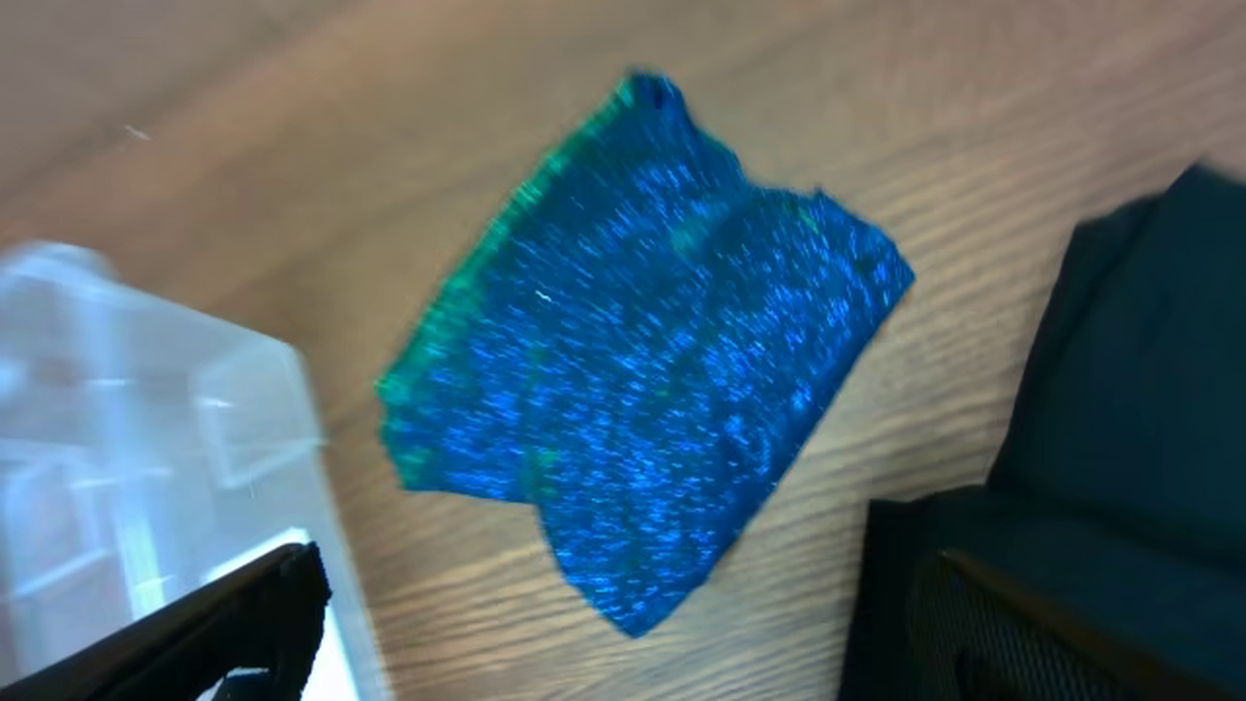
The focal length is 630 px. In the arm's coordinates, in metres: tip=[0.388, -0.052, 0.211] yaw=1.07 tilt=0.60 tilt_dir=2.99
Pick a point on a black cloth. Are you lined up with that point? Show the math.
Black cloth: at (1104, 515)
Where the gripper would land, going straight down: (721, 478)
Error right in the picture: about 0.162 m
Error up in the picture: about -0.014 m
Picture right, in the arm's axes = (cos(yaw), sin(yaw)) = (cos(1.07), sin(1.07)) = (0.480, 0.877)
Picture up, in the arm's axes = (-sin(yaw), cos(yaw)) = (-0.877, 0.480)
Move = error right * picture right + error up * picture up = 0.162 * (0.480, 0.877) + (-0.014) * (-0.877, 0.480) = (0.090, 0.135) m
New position = tip + move = (0.388, -0.052) + (0.090, 0.135) = (0.478, 0.083) m
Length of the move = sqrt(0.090^2 + 0.135^2) = 0.162 m
Lined up (within 0.02 m)? 0.162 >= 0.02, so no
